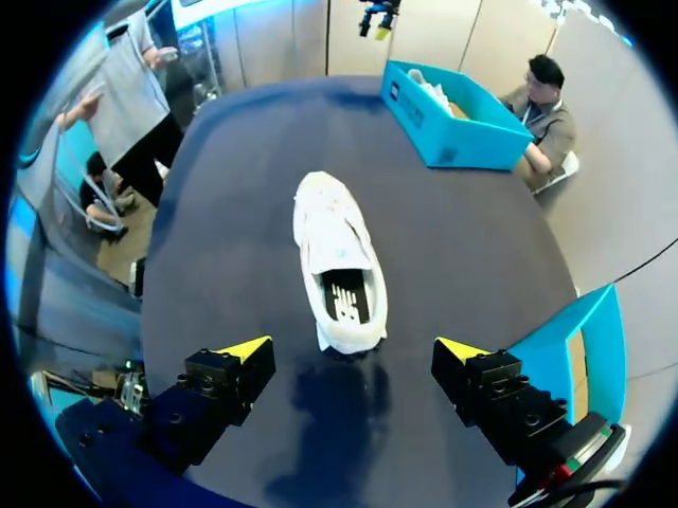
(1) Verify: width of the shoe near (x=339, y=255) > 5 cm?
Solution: yes
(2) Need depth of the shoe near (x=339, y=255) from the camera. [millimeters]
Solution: I'd say 241 mm.
